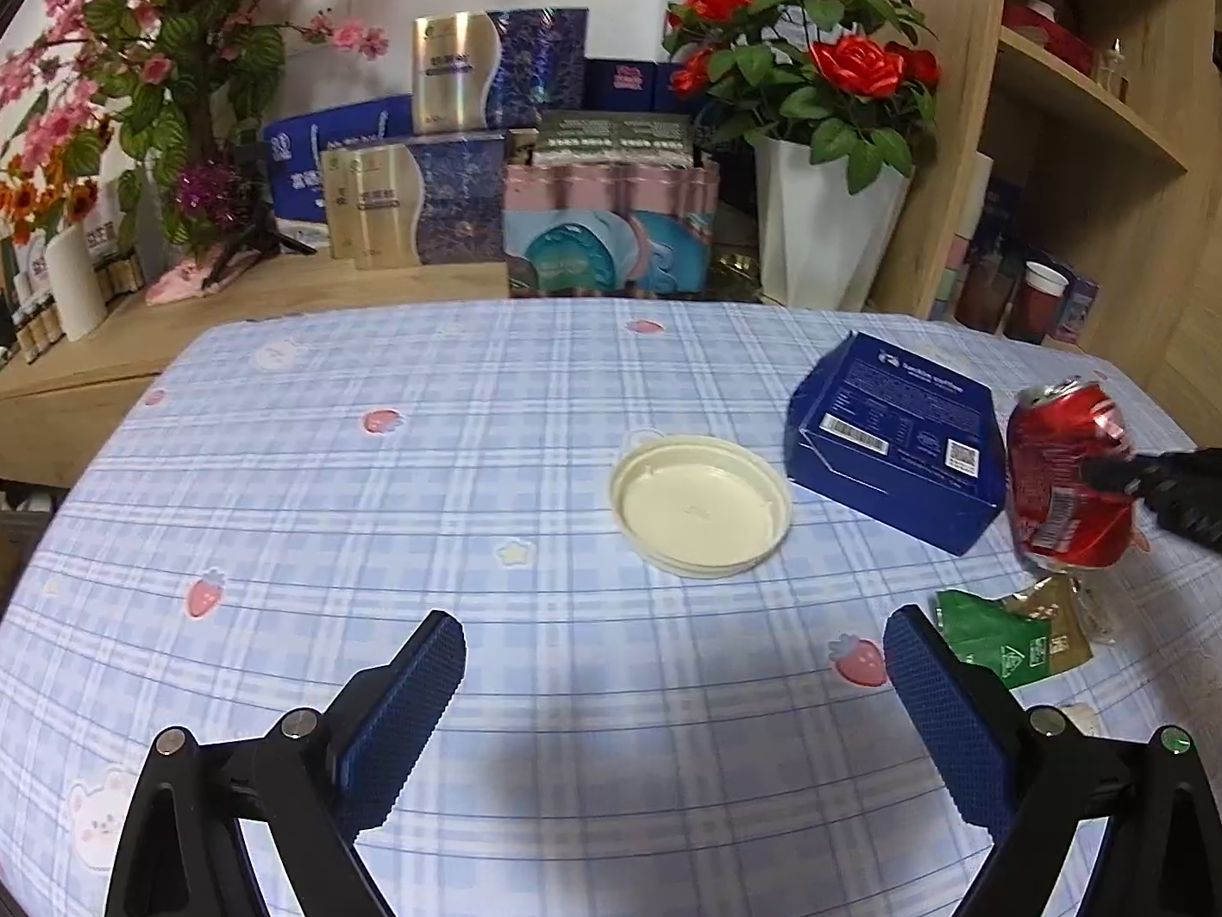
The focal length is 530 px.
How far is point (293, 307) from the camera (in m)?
0.499
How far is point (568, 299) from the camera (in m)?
0.466
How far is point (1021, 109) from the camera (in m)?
0.626
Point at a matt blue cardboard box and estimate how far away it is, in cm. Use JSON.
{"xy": [897, 437], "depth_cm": 28.3}
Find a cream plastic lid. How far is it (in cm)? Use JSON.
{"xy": [696, 504], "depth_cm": 27.9}
